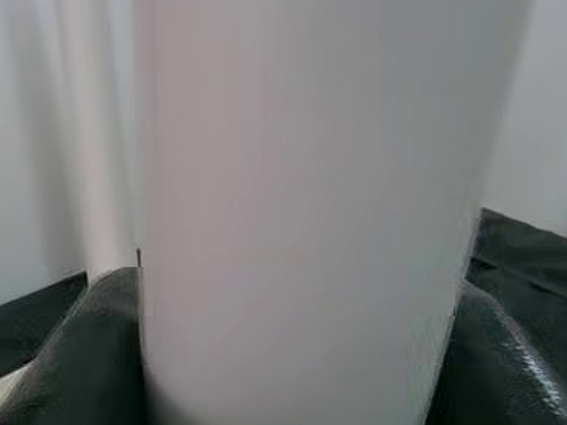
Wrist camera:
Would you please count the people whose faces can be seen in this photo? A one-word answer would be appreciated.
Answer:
Zero
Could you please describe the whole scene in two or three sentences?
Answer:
A smooth, plain, whitish object fills the middle of the view, narrowing towards the bottom, with dark gripper fingers on either side of it. Behind it is a pale grey-white background with a lighter vertical band on the left, and dark material shows at the lower left and right. The object is so close to the camera that it is hard to say what it is.
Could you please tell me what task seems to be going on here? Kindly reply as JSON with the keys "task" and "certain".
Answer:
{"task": "holding or closing in on a smooth, pale object between the gripper's fingers", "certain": false}
Report the depth value at the spot @ x=317, y=227. Answer in cm.
Answer:
Roughly 5.6cm.
